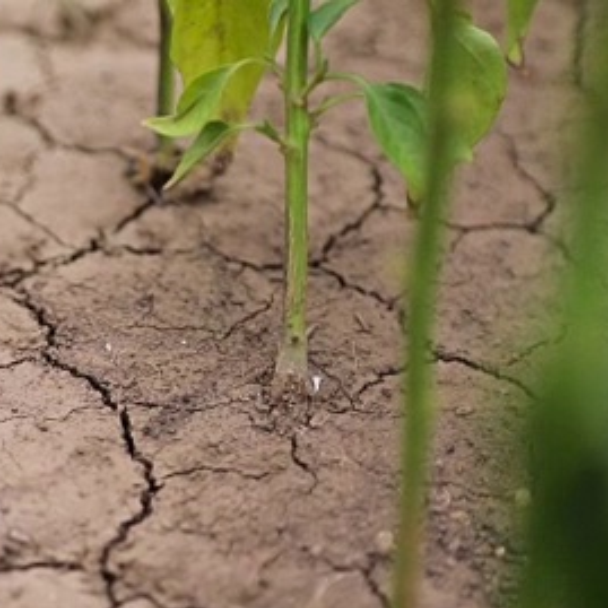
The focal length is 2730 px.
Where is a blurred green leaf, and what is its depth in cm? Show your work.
Position in the image: (478, 87)
Endpoints: (471, 159), (480, 28)
Span in the image = √((480 − 471)² + (159 − 28)²) = 131 px
Real span ≈ 4.9 cm
Depth = focal length × real span / span in the image = 2730 × 4.9 / 131 = 102.1 cm
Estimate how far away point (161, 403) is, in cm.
114.2
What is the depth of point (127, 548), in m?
1.064
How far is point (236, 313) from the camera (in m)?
1.191
